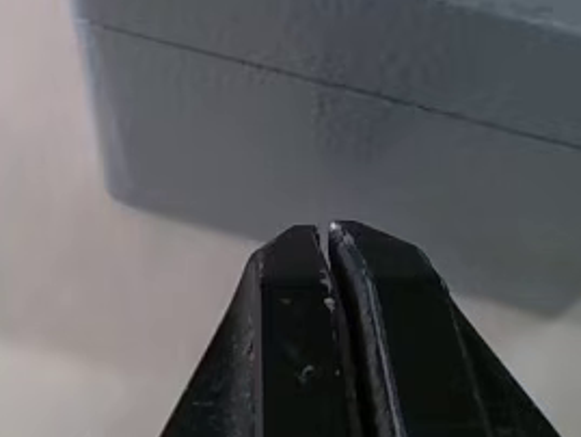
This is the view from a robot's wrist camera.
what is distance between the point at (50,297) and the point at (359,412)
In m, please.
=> About 0.064 m.
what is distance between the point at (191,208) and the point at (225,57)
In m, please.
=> About 0.037 m.
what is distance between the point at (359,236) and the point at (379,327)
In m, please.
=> About 0.022 m.
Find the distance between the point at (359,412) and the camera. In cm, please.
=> About 6.7 cm.
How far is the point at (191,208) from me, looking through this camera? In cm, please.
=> About 12.2 cm.
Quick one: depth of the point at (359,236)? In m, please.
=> About 0.096 m.
